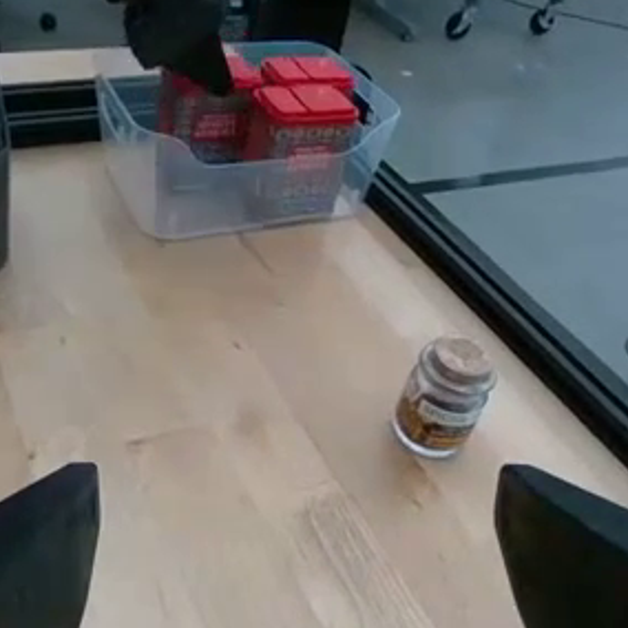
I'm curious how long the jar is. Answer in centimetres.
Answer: The estimate for the length of the jar is 6.7cm.
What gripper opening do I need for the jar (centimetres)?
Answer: The breadth of the jar is about 4.1cm.
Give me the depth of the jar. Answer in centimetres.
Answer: The distance between the lens and the jar is 35.3cm.
